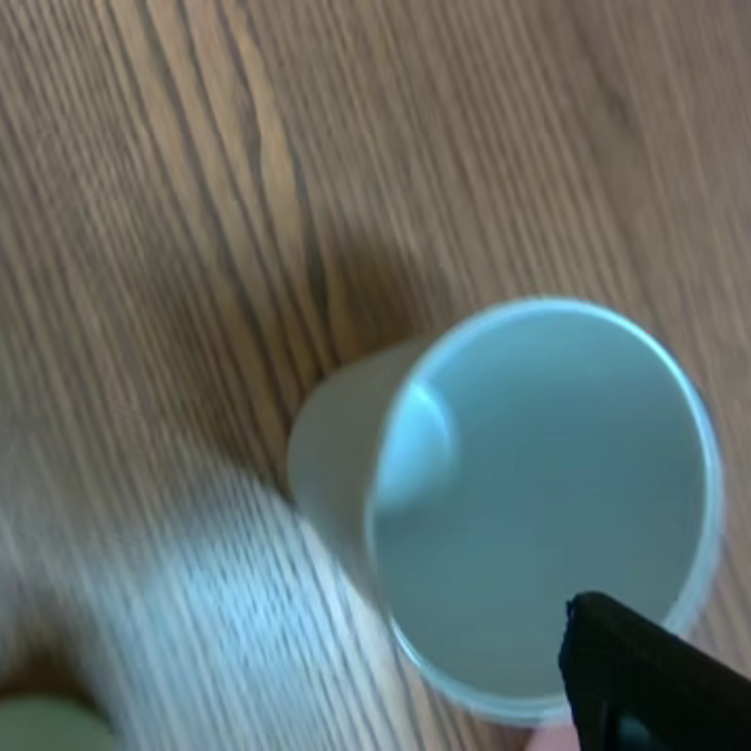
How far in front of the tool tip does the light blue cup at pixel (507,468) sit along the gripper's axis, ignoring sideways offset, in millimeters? 84
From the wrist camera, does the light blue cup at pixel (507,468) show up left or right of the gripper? right
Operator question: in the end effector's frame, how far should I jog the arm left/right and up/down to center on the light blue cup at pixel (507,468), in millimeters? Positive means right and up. 62, -31
